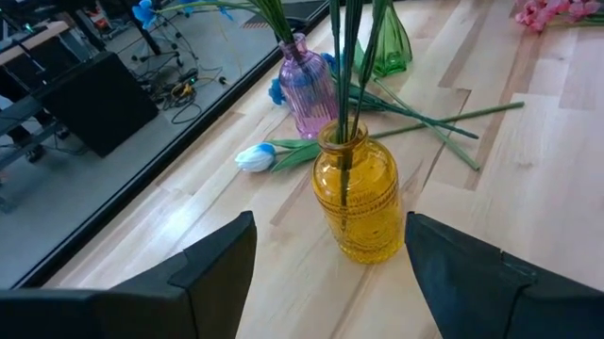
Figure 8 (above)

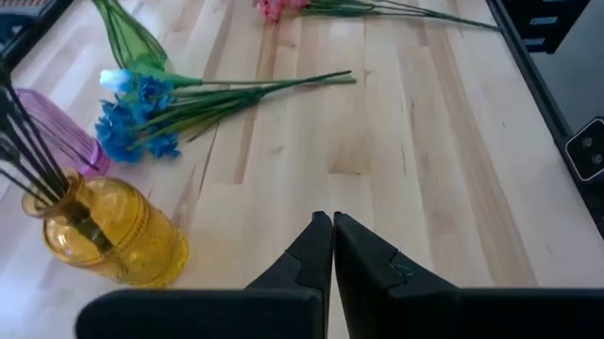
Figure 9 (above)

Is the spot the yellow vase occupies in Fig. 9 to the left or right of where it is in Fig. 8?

Left.

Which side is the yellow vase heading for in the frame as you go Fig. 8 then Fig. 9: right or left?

Left.

